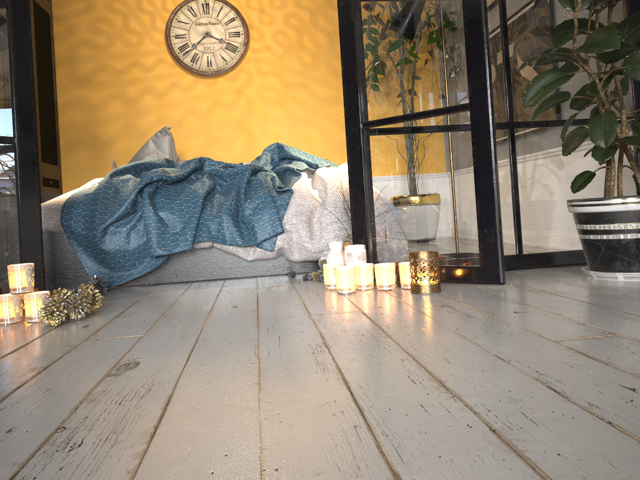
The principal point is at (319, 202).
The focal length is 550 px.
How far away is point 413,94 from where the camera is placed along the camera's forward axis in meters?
2.17

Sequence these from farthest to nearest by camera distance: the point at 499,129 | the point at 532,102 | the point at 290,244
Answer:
1. the point at 290,244
2. the point at 499,129
3. the point at 532,102

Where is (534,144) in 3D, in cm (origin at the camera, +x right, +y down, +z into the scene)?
(95, -26, 245)

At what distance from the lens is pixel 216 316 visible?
1743 mm

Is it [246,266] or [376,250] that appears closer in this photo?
[376,250]

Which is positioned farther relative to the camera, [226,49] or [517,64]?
[226,49]

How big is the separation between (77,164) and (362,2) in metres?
3.39

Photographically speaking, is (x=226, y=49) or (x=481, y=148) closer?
(x=481, y=148)

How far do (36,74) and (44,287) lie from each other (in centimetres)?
274

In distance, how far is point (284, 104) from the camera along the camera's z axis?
4.99m

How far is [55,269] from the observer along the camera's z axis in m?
2.68

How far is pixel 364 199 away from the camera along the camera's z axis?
231cm

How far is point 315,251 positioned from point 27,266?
1252 mm

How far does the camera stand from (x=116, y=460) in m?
0.73

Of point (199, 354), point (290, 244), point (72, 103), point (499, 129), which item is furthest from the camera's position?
point (72, 103)

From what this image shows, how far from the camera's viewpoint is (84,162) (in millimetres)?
4781

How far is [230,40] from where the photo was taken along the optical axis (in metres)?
4.91

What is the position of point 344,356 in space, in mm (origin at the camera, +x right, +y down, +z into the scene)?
(53, 329, 1177)

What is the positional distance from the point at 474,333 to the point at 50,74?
4.45 metres

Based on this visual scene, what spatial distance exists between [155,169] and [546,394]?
2.64m

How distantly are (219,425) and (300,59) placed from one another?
4497mm

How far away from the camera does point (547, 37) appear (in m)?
2.47

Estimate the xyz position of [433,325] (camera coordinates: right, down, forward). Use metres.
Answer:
(0.29, 0.32, 1.41)
